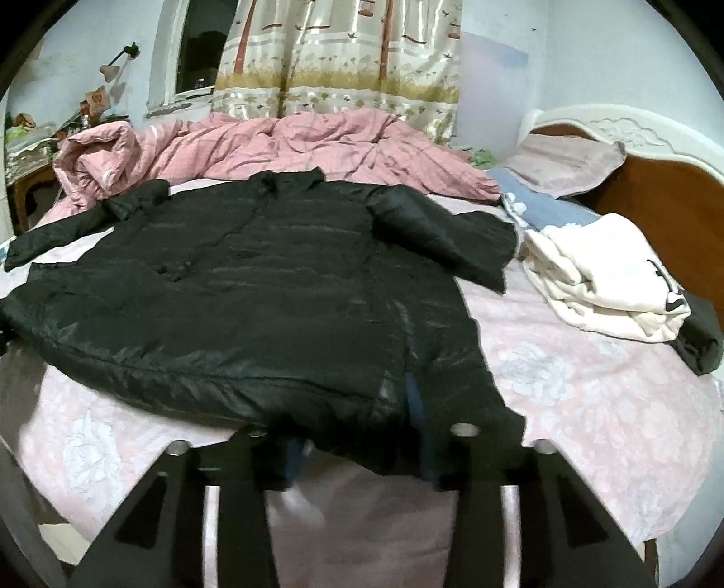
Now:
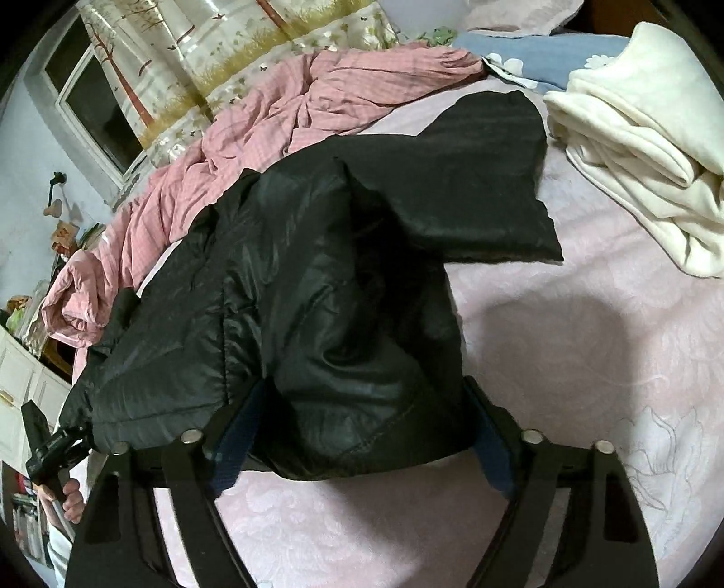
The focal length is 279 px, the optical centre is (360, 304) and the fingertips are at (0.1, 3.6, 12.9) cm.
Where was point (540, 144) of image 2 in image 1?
[511, 252]
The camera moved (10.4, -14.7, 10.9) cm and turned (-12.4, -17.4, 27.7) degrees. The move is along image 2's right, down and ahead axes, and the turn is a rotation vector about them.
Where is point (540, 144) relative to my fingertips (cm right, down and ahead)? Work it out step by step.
In image 1: (511, 252)
Lens distortion: too large to triangulate
Depth by eye: about 16.5 cm
Right of the camera: about 14.8 cm
Down from the camera: about -13.2 cm
Offset = (right, down, depth) - fingertips = (14.8, -13.2, 16.5) - (0.1, 3.6, 12.9) = (14.7, -16.8, 3.6) cm
Between the fingers? no
